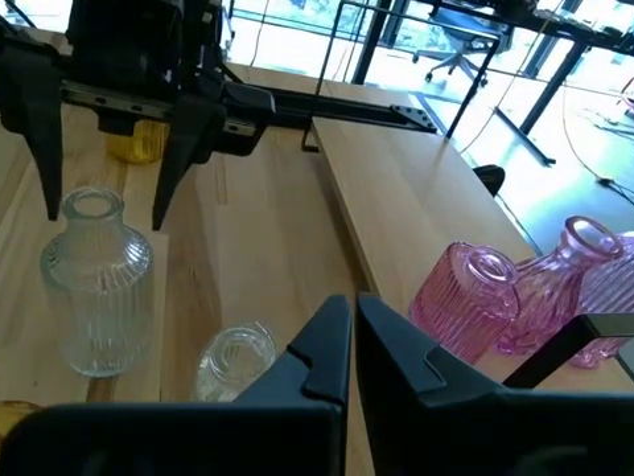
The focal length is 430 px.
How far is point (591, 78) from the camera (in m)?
3.59
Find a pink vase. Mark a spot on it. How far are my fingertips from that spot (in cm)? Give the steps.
Where the fingertips would meet: at (352, 311), depth ~ 10.9 cm
Pink vase: at (465, 304), depth ~ 26.9 cm
Ahead = object depth - fingertip depth = 26.9 - 10.9 = 16.0 cm
Right of the fingertips ~ 8.7 cm
Down from the fingertips ~ 2.3 cm
Total distance = sqrt(ahead**2 + right**2 + down**2) = sqrt(16.0**2 + 8.7**2 + 2.3**2) = 18.4 cm
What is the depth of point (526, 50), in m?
3.35
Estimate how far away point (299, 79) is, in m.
0.69
